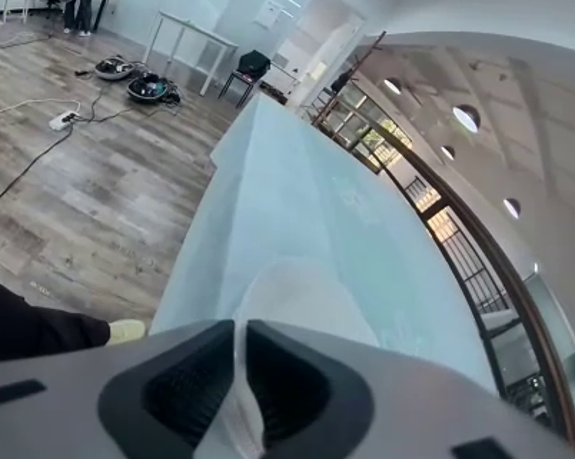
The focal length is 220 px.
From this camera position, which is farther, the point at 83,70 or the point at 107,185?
the point at 83,70

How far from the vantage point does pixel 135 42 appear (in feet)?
7.82

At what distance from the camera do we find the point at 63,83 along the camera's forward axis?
930 mm

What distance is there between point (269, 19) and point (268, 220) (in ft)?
13.35

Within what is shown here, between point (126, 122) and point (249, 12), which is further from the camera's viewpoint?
point (249, 12)

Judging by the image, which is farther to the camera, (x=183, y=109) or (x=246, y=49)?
(x=246, y=49)

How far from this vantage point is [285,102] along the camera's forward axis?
4.62 meters

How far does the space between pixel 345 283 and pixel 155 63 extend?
12.073 ft

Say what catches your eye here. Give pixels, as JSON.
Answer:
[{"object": "white plate", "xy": [298, 286]}]

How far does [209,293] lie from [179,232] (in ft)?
3.19

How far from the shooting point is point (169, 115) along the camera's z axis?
159.4cm

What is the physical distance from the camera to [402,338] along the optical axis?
0.28 m

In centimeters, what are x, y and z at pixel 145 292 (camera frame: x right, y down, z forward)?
(-55.7, 26.6, 73.1)

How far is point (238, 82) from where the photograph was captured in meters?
3.22

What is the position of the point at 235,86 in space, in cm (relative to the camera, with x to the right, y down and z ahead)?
(-83.3, -253.5, 326.5)

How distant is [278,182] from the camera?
1.032ft

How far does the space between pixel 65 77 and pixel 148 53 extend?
1.30m

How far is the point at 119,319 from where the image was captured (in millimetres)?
607
